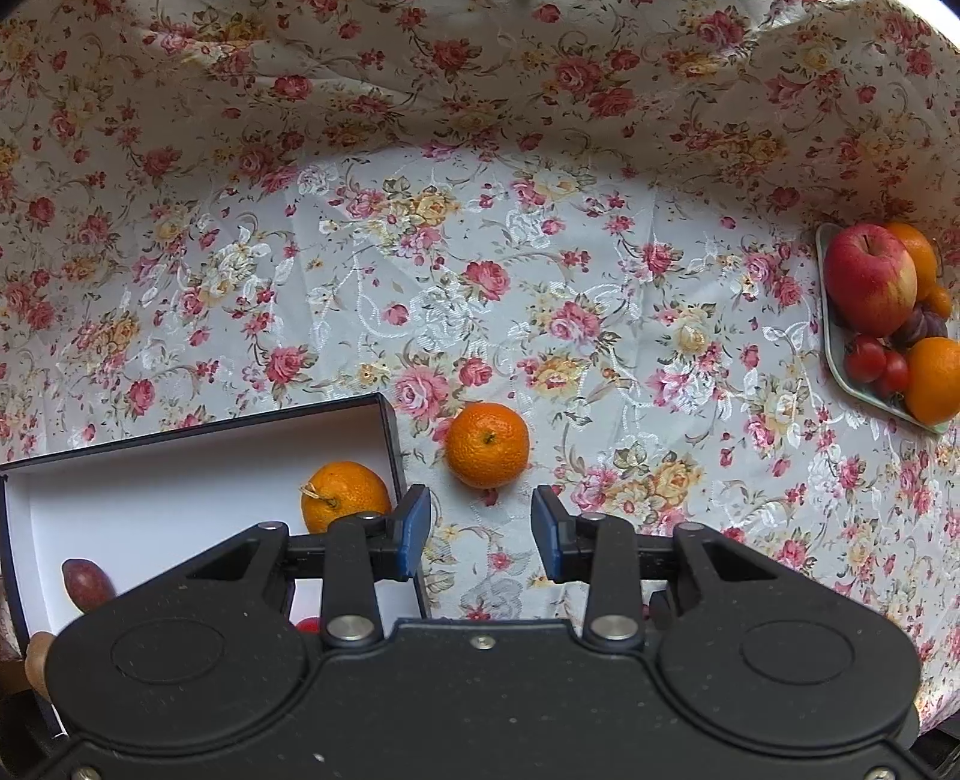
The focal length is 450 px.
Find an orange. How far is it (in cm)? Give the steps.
Position in the image: (488, 440)
Opposite edges: (487, 402), (487, 488)
Size in pixels = 488 − 402 = 86 px
True size ≈ 4.0 cm
Depth = focal length × true size ÷ size in pixels = 450 × 4.0 ÷ 86 = 20.9 cm
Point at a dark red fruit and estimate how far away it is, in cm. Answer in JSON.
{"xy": [864, 361], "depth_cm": 22.3}
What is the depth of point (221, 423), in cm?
18.5
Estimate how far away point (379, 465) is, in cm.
22.1
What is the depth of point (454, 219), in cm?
26.3
